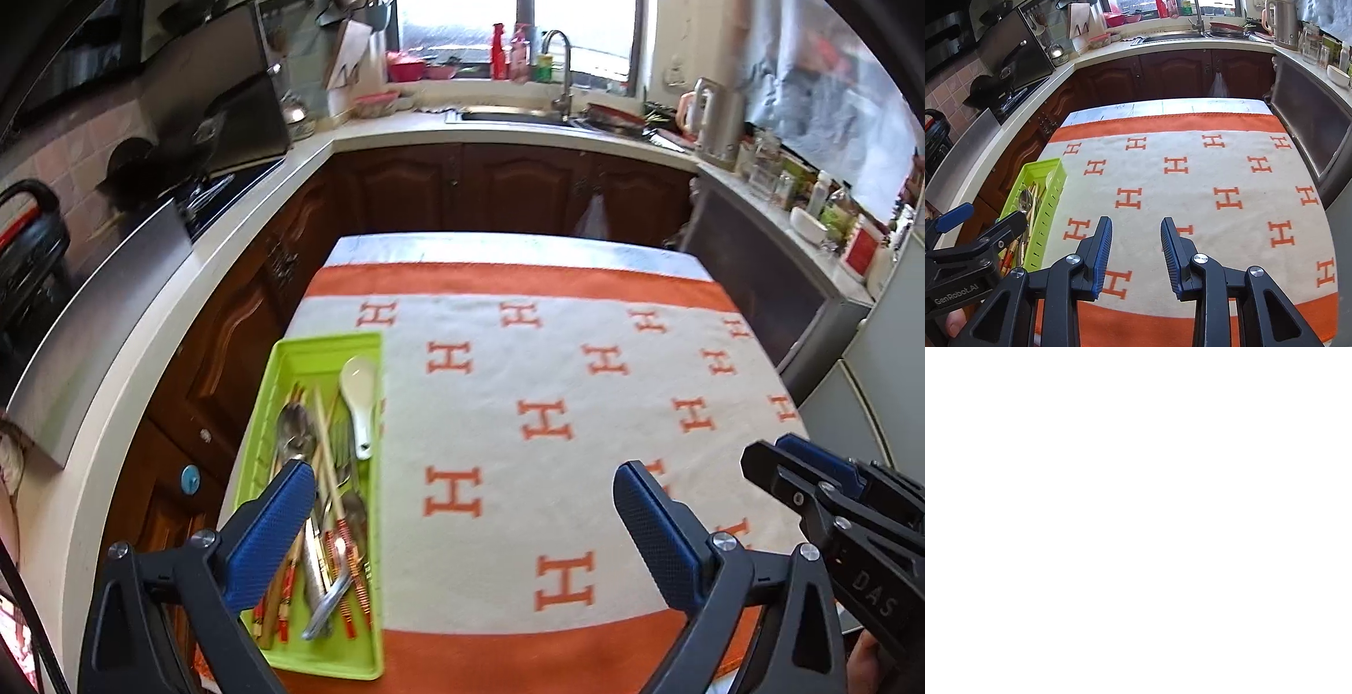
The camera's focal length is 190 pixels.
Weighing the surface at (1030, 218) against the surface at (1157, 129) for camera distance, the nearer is the surface at (1030, 218).
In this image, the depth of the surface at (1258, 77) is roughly 30.9 in.
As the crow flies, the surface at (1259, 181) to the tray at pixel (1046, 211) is 15.9 in.
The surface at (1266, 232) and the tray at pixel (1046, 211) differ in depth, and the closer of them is the surface at (1266, 232).
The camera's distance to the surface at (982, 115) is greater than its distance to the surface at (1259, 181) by 4.7 in.
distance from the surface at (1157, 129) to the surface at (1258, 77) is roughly 31.9 in
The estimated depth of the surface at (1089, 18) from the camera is 38.0 in.
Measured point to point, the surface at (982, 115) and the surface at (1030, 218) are 15.4 in apart.
